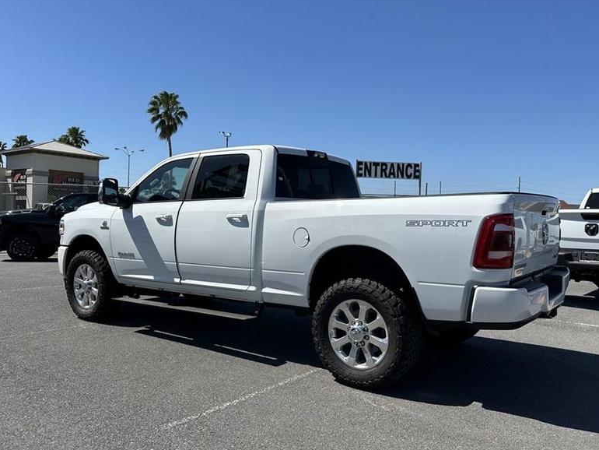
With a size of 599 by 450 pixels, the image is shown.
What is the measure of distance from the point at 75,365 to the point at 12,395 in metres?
0.78

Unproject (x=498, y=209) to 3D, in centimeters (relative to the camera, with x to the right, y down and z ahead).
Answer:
(140, -11, 356)

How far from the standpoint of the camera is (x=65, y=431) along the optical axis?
326 cm

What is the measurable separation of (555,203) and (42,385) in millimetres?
4723

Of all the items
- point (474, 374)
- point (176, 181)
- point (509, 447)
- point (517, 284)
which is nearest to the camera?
point (509, 447)

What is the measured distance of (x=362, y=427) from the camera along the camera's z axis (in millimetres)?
3465

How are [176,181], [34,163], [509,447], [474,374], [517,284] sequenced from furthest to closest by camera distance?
[34,163]
[176,181]
[474,374]
[517,284]
[509,447]

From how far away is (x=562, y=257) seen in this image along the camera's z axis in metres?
7.90

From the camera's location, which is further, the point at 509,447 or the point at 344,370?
the point at 344,370

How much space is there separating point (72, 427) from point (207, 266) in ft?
6.88

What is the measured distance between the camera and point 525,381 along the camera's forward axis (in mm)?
4516

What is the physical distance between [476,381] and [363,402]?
1.22m

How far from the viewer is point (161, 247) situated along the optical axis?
18.2 ft

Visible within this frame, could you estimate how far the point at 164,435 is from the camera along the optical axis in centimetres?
325

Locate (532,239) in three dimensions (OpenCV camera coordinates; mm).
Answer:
(1870, 116, 4068)

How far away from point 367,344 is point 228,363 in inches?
56.5

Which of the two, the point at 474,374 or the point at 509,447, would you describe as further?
the point at 474,374

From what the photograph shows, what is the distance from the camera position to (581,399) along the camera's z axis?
4.10 meters

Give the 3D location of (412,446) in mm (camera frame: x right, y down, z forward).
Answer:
(718, 1404, 3202)

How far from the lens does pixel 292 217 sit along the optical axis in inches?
177

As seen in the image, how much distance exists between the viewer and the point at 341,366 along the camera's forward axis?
4.24 meters

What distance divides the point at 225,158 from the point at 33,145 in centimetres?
3769
